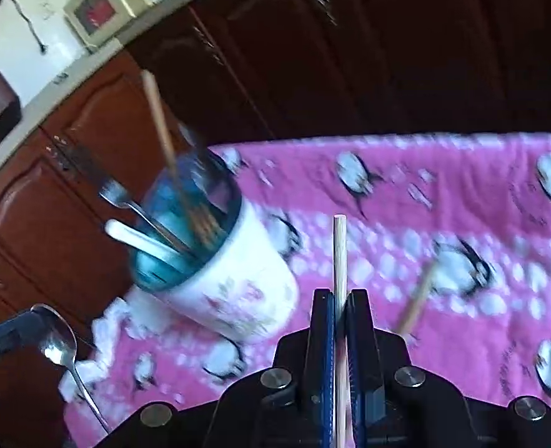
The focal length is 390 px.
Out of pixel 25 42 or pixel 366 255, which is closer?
pixel 366 255

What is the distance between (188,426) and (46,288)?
1.242 meters

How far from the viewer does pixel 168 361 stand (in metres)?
0.388

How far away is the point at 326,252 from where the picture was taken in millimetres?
372

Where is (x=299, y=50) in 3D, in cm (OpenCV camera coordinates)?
(5.3, -45.4, 93.9)

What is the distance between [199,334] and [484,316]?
0.912 ft

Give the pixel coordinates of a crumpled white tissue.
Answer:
[107, 340]

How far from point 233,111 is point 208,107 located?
0.326ft

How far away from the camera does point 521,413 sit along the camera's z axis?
0.195 feet

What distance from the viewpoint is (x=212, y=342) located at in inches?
14.78

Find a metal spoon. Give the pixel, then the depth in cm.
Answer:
(57, 345), 22.0 cm

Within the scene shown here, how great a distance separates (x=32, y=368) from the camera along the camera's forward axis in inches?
40.62

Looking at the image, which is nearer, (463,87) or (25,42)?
(463,87)

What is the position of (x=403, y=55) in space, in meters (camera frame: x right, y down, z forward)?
(0.295, -0.398, 0.813)

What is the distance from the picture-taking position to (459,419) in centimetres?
6.2

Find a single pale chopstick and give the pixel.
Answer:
(338, 255)

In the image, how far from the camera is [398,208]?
329 millimetres

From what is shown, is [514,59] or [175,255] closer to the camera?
[175,255]

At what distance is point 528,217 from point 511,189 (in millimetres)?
25

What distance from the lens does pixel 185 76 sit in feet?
3.965
